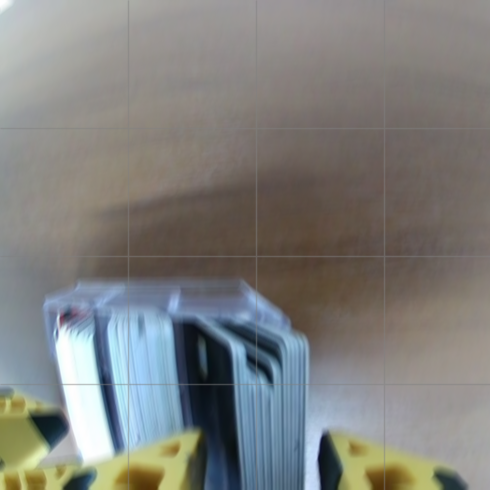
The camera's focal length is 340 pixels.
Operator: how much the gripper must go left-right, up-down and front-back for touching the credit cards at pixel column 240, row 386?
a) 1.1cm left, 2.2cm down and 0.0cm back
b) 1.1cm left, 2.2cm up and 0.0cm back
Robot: b
